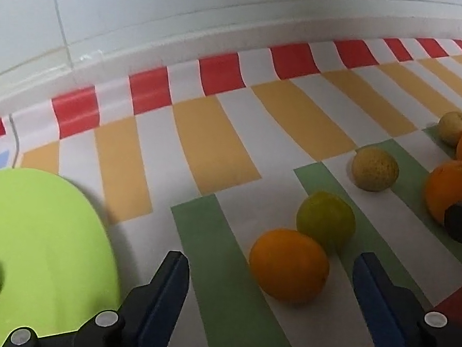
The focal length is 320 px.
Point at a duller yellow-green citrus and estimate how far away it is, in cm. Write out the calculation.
Position in the image: (326, 221)
Endpoints: (303, 201), (350, 238)
Span in pixels = √((350 − 303)² + (238 − 201)²) = 60 px
Real span ≈ 2.9 cm
Distance from the camera = focal length × real span ÷ span in pixels = 320 × 2.9 ÷ 60 = 15.5 cm
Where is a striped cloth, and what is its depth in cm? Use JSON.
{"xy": [223, 146], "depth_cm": 21.4}
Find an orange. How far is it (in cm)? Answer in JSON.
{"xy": [288, 265], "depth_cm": 12.4}
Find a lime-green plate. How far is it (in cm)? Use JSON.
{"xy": [16, 228], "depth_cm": 14.4}
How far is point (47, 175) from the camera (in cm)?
16.1
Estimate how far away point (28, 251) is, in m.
0.137
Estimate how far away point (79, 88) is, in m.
0.230
